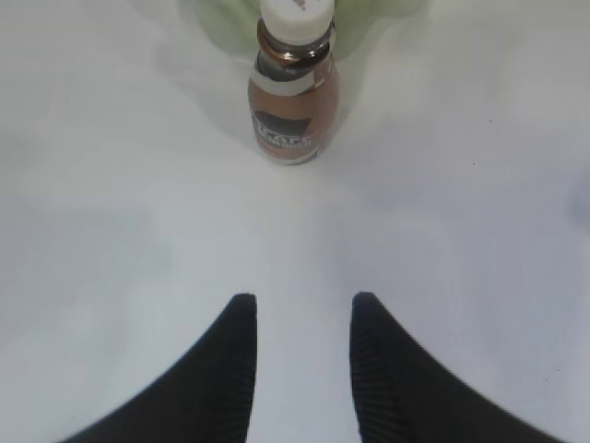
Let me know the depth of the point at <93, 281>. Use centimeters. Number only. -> 33.1
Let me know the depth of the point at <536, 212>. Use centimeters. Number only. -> 34.6
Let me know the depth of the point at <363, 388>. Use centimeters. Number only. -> 10.2
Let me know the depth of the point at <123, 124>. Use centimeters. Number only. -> 35.6
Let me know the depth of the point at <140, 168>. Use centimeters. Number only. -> 34.9
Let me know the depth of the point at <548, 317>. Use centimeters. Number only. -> 33.1
